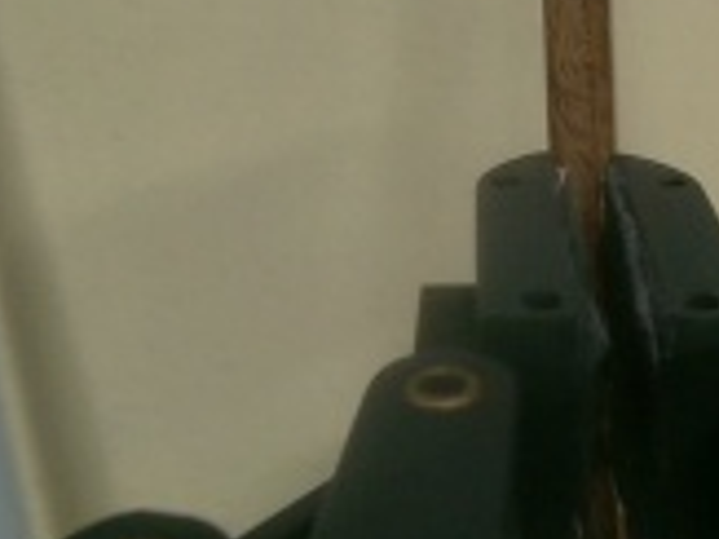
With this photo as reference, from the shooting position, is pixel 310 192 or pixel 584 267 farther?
pixel 310 192

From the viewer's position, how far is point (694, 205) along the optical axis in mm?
90

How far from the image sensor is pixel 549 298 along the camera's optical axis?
7.9cm

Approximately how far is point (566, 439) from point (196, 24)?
10.9 cm

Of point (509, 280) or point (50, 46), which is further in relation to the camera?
point (50, 46)

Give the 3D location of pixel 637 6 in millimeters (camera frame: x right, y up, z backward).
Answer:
(55, 52, -180)

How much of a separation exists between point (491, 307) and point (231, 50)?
0.097 m

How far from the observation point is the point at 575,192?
9.6 centimetres

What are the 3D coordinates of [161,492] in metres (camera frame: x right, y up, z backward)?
(-0.025, -0.029, -0.133)

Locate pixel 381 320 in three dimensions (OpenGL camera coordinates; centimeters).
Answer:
(0.4, -0.7, -14.8)

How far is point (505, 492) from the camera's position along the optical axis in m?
0.062

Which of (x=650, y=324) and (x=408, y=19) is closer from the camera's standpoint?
(x=650, y=324)

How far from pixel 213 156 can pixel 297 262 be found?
0.85 inches

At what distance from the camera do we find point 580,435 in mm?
76

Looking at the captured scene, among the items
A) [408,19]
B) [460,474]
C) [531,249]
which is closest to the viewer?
[460,474]

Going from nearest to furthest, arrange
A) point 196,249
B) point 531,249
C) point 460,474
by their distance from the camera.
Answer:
point 460,474
point 531,249
point 196,249

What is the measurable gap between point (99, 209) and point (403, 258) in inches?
1.80

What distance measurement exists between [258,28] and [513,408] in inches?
4.32

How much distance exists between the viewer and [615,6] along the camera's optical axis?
0.589ft

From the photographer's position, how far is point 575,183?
0.318ft

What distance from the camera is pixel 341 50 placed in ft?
0.538

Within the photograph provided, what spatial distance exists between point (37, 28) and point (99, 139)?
22 mm

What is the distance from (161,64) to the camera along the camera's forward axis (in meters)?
0.157
